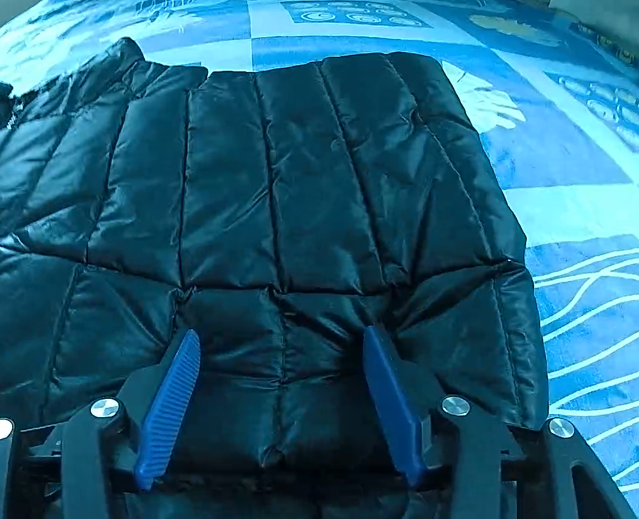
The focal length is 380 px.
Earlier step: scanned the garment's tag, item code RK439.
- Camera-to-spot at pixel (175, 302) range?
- 12.2 cm.
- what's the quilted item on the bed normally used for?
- It's normally worn to keep the body warm.
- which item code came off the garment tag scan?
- RK439
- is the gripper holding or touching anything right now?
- Not clearly holding anything; the jaws are open over the dark quilted fabric.
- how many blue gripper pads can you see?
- There are two blue pads.
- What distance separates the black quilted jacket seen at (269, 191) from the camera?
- 15.0 cm.
